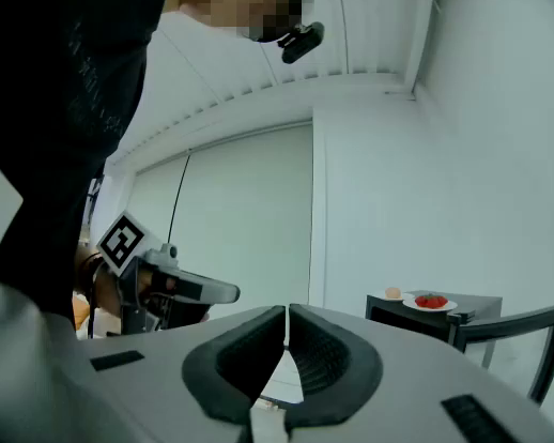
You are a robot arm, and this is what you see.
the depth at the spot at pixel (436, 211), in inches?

Roughly 32 in from the viewpoint.

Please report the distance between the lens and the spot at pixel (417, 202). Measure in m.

It's about 0.88 m away.

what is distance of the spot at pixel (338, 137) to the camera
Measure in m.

Approximately 1.23 m.

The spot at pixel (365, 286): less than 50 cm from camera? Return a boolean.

false

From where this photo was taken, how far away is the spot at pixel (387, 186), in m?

The camera is 0.99 m from the spot at pixel (387, 186).

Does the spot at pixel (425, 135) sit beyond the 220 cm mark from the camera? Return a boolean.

false

